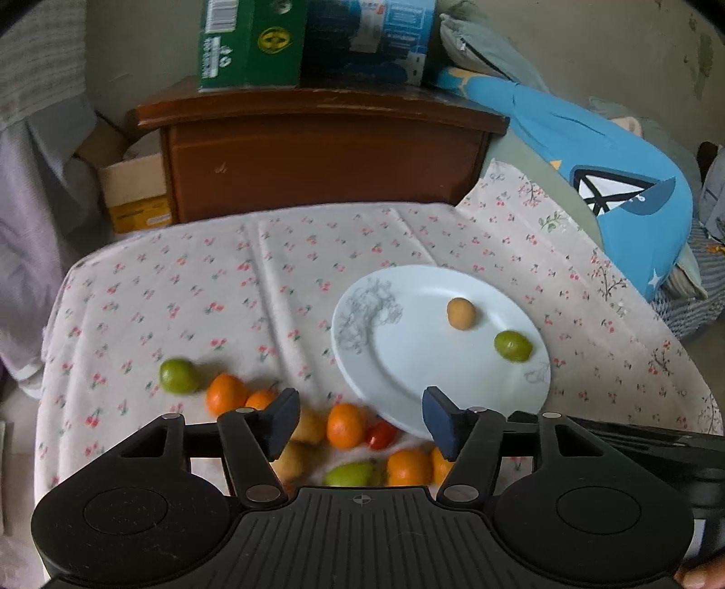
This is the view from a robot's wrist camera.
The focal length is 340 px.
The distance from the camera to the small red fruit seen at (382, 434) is 21.4 cm.
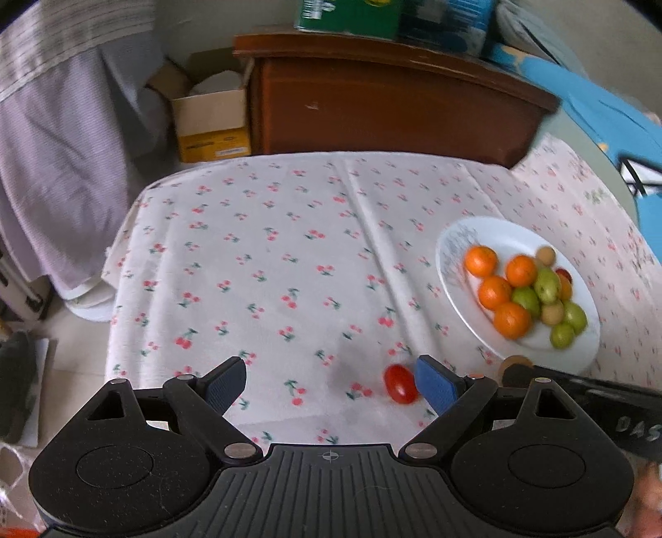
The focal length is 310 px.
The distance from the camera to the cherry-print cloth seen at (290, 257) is 26.7 cm.
